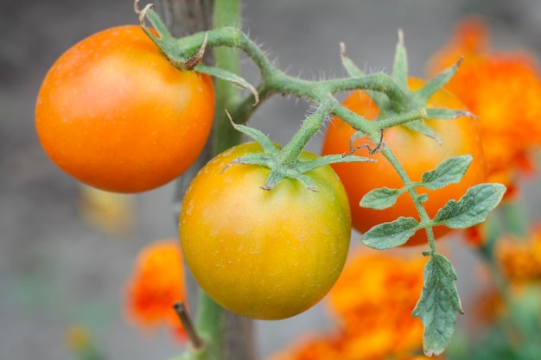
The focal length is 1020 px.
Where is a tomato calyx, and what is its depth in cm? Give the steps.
Location: (285, 160)
Edge pixels: (232, 161), (373, 161)
Size in the image = 373 - 232 = 141 px
Physical size ≈ 4.8 cm
Depth = focal length * physical size / size in the image = 1020 * 4.8 / 141 = 34.7 cm
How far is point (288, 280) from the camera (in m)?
0.347
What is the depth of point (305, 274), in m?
0.348
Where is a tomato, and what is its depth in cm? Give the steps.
Location: (122, 113)
Edge pixels: (39, 96), (208, 130)
Size in the image = sqrt((208 - 39)^2 + (130 - 96)^2) = 172 px
Physical size ≈ 6.2 cm
Depth = focal length * physical size / size in the image = 1020 * 6.2 / 172 = 36.8 cm
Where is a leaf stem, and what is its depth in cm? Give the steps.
Location: (413, 197)
Edge pixels: (376, 138), (436, 253)
Size in the image = sqrt((436 - 376)^2 + (253 - 138)^2) = 130 px
Physical size ≈ 4.5 cm
Depth = focal length * physical size / size in the image = 1020 * 4.5 / 130 = 35.3 cm
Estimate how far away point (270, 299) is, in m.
0.351
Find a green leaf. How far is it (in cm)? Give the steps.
Location: (438, 305)
Edge pixels: (435, 354), (441, 255)
Size in the image = sqrt((441 - 435)^2 + (354 - 255)^2) = 99 px
Physical size ≈ 3.4 cm
Depth = focal length * physical size / size in the image = 1020 * 3.4 / 99 = 35.0 cm
